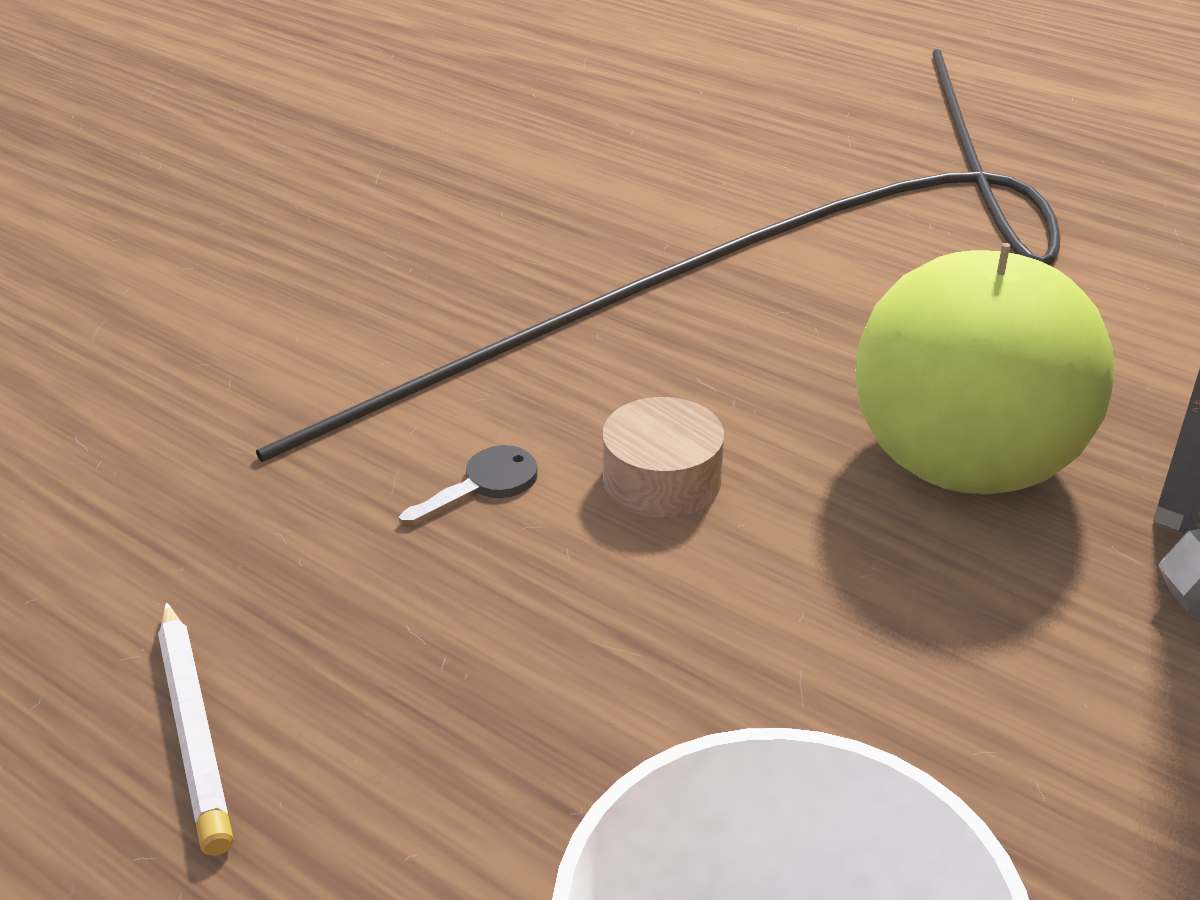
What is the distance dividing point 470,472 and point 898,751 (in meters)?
0.17

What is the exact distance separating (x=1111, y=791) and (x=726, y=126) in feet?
1.36

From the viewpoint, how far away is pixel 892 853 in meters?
0.30

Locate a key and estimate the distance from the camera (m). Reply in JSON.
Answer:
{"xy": [483, 478], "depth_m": 0.486}

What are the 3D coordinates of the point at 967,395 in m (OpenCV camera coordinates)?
(0.112, -0.017, 0.436)

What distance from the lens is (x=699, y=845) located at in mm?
306

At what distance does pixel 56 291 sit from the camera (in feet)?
1.94

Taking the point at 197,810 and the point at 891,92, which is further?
the point at 891,92

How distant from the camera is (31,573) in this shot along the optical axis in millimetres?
456

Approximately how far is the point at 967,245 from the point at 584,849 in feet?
1.34

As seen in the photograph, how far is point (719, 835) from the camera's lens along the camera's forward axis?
0.31m

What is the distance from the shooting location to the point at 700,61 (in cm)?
76.9

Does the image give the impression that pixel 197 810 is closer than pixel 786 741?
No

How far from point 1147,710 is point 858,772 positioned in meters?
0.15

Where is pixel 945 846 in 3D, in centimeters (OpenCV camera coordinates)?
(6.9, 7.9, 28.6)

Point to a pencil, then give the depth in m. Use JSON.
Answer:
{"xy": [194, 737], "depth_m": 0.392}

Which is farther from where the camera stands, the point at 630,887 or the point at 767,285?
the point at 767,285

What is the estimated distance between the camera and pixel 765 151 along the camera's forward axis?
26.94 inches

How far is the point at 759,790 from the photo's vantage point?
30.2 cm
